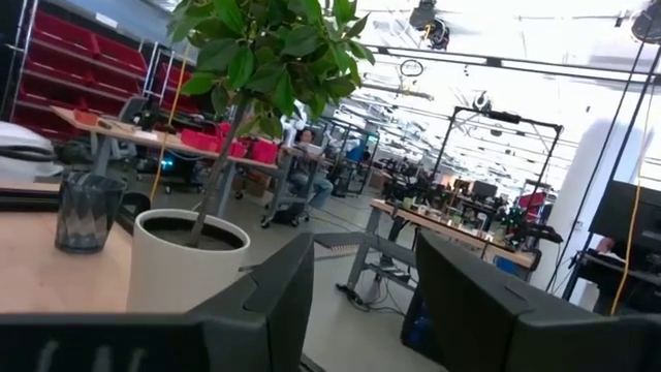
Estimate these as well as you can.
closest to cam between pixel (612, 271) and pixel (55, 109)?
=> pixel (612, 271)
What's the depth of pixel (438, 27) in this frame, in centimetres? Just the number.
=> 425
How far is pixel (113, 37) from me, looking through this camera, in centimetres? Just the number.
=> 417
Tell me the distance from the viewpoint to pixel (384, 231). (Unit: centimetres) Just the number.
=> 313
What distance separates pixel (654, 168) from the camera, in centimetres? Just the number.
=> 304
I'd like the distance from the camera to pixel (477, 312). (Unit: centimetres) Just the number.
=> 7
